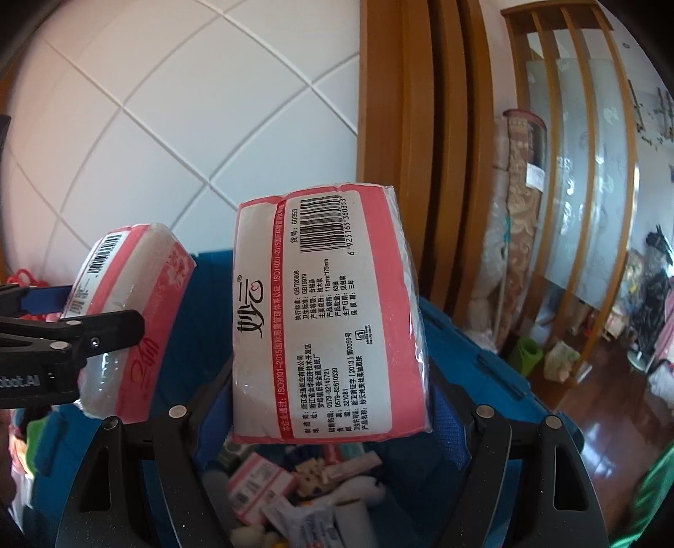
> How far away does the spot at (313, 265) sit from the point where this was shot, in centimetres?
10.0 cm
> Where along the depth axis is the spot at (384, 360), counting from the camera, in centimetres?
8.7 cm
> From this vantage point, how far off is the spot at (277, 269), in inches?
4.0 in
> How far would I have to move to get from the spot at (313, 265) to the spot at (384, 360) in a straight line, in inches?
1.7 in
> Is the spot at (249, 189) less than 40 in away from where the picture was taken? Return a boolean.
true
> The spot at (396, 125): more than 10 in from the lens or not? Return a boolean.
true
